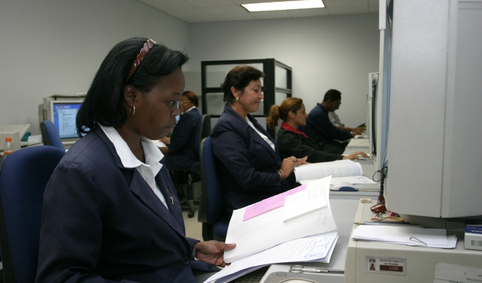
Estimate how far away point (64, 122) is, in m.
3.295
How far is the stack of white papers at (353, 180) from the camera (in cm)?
164.4
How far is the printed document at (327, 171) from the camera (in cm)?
182.7
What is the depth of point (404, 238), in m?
0.652
